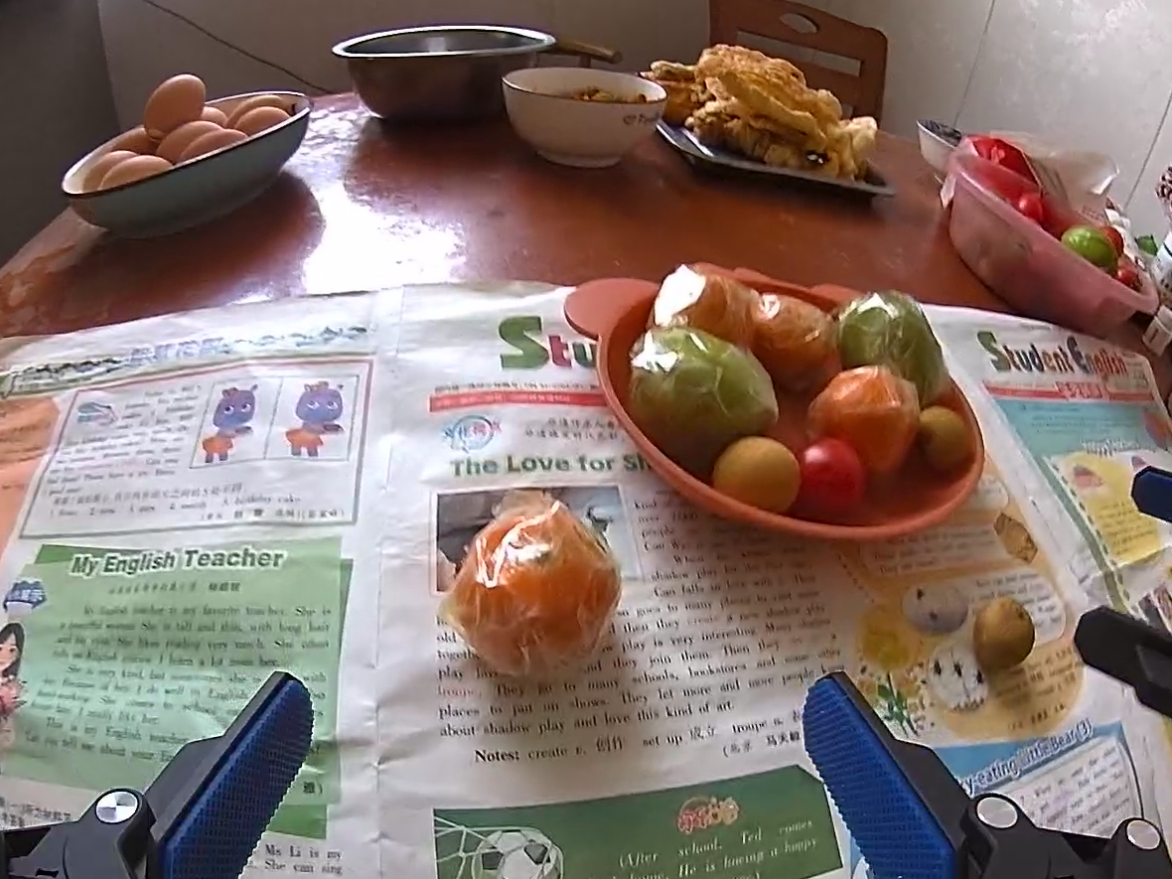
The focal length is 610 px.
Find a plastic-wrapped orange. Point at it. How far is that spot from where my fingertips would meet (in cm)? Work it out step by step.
Where the fingertips would meet: at (554, 678), depth ~ 13.1 cm
Plastic-wrapped orange: at (535, 587), depth ~ 14.0 cm
Forward = object depth - fingertip depth = 14.0 - 13.1 = 0.9 cm
Right of the fingertips ~ -0.4 cm
Down from the fingertips ~ -1.9 cm
Total distance = sqrt(forward**2 + right**2 + down**2) = sqrt(0.9**2 + (-0.4)**2 + (-1.9)**2) = 2.1 cm
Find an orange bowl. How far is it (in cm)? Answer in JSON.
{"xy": [607, 310], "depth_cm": 21.9}
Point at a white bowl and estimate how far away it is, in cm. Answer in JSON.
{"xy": [568, 130], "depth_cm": 33.8}
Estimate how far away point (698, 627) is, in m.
0.172
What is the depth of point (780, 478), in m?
0.174
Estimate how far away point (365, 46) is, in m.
0.416
